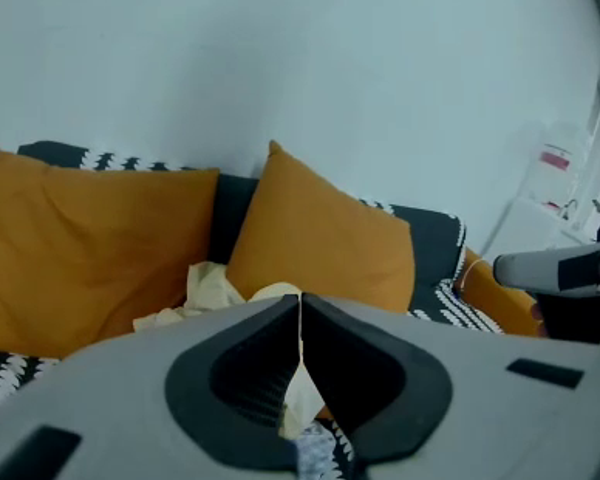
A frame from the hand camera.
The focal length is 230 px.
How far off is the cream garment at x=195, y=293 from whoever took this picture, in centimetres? 41
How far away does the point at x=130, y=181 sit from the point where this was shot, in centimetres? 36
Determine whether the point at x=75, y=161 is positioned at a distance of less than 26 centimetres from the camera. No.
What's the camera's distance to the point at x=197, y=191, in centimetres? 45
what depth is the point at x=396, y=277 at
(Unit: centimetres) 60
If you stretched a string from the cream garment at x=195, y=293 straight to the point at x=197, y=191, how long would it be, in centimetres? 20
